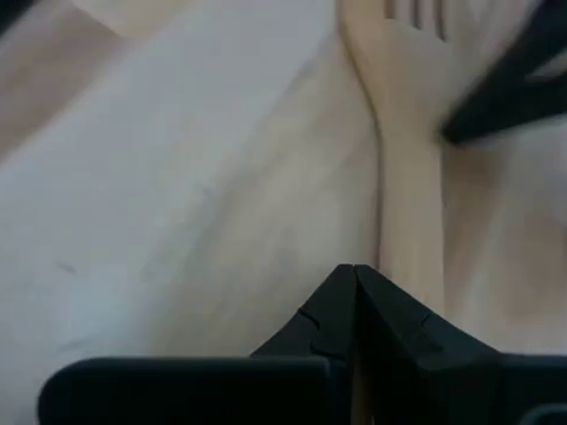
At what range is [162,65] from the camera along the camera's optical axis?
0.108 metres

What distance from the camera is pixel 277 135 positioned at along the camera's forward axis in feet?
0.369

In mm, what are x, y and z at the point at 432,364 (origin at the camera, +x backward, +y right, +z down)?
(-53, 22, 22)

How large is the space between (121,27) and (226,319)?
0.084 meters

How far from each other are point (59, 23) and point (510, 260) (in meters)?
0.149

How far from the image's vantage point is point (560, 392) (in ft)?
0.110

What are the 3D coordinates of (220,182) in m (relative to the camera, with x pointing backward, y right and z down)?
(-0.104, -0.017, -0.008)

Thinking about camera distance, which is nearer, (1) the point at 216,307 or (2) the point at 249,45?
(1) the point at 216,307

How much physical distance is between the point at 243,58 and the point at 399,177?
60 millimetres

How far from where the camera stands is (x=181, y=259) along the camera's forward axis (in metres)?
0.097

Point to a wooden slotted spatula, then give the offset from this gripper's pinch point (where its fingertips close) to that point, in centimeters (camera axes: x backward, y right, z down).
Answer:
[408,141], offset (-1.5, 2.1, -4.4)

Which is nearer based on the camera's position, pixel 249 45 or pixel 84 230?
pixel 84 230

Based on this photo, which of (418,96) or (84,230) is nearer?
(84,230)

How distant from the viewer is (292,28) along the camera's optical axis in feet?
0.410

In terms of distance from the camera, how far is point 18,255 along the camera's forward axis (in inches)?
3.49

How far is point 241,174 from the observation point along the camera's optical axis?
10.6 cm

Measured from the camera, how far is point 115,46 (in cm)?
10.6
